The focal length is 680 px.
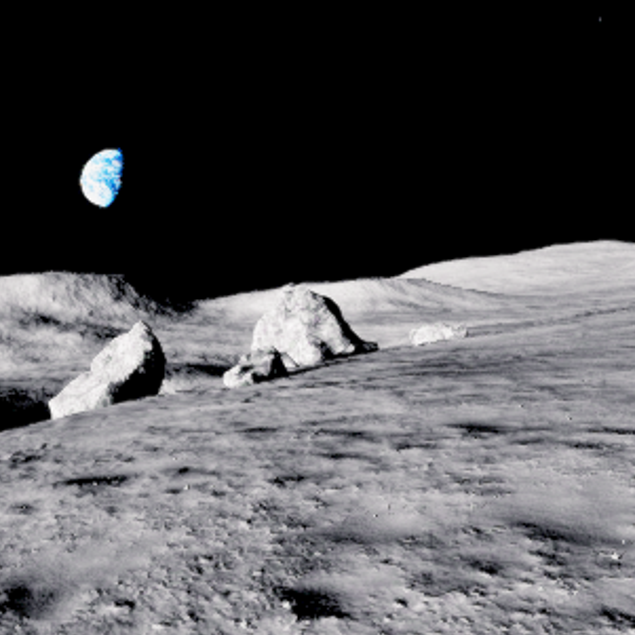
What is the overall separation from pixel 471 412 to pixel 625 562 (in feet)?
19.2

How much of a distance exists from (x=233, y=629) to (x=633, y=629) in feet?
7.82

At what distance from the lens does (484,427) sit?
30.5ft

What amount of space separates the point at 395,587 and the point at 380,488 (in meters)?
2.32

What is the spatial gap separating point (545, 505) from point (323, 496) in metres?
2.26

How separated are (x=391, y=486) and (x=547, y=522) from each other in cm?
193

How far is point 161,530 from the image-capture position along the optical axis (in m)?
6.87

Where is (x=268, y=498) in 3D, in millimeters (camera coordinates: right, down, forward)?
(-483, 1861, 7415)

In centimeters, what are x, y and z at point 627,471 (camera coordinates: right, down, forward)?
(295, 143, 649)

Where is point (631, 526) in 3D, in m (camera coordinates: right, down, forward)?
(2.38, 1.55, 5.22)

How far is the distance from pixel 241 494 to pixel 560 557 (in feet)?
12.5

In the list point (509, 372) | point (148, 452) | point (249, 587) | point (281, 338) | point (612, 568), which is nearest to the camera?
point (612, 568)

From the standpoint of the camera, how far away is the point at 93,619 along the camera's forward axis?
16.6ft

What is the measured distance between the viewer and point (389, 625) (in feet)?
14.2

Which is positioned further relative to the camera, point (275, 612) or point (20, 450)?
point (20, 450)

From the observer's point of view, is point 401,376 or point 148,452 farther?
point 401,376

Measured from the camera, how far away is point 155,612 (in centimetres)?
502

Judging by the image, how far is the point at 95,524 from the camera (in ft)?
24.6

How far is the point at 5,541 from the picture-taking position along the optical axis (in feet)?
24.6

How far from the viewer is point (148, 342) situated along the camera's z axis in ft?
146

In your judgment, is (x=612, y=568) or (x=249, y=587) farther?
(x=249, y=587)

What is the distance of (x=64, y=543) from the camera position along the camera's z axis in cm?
702

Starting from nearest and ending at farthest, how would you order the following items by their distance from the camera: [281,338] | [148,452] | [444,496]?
[444,496] < [148,452] < [281,338]
